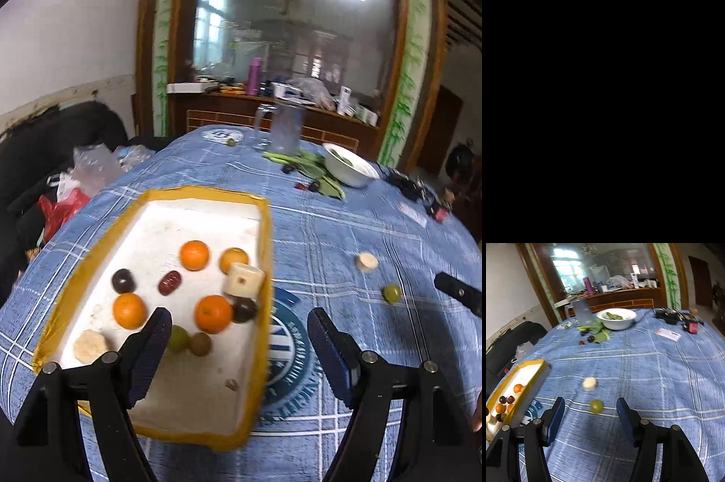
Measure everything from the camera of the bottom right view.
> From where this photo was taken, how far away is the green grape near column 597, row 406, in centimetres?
Around 18.6 centimetres.
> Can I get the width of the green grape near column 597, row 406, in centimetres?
Close to 2.5 centimetres.
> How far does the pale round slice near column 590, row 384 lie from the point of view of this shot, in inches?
It's roughly 9.1 inches from the lens.
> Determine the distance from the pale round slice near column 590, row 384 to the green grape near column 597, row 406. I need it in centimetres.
I get 5.8 centimetres.
